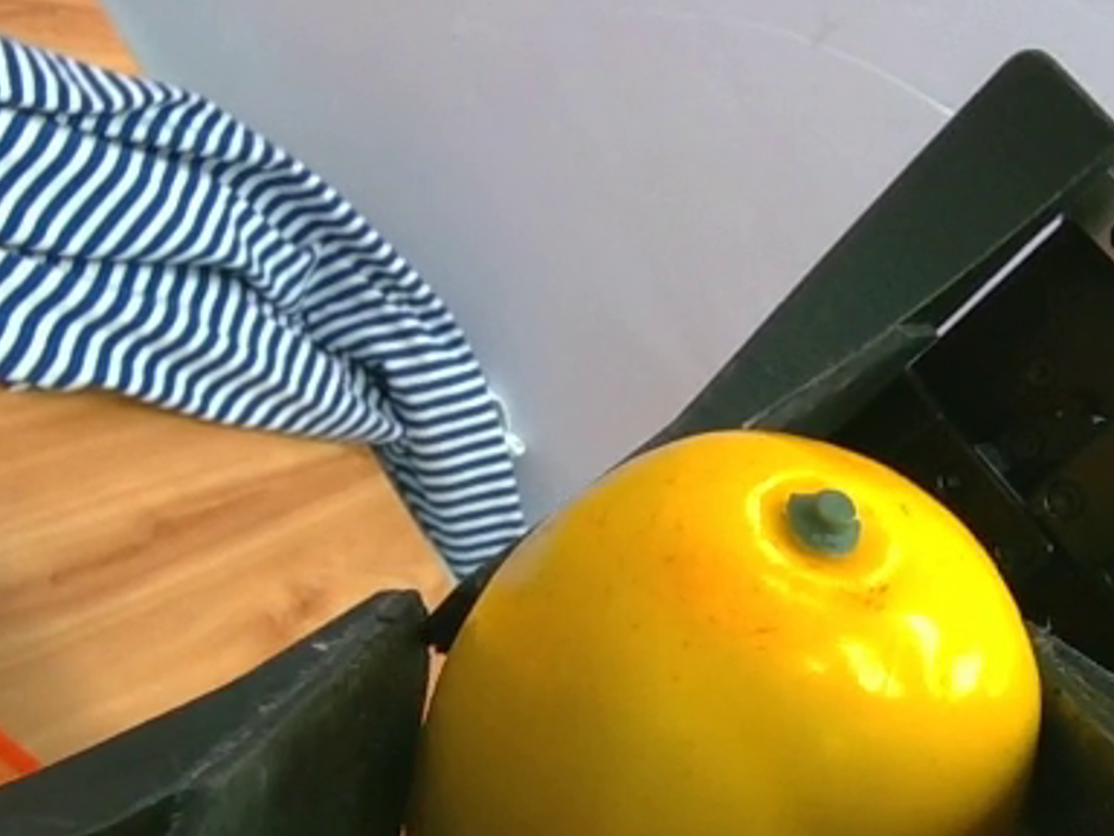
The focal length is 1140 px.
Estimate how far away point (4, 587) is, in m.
0.383
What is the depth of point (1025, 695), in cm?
11.6
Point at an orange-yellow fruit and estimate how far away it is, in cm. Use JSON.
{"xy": [732, 721], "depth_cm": 9.9}
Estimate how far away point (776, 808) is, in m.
0.099
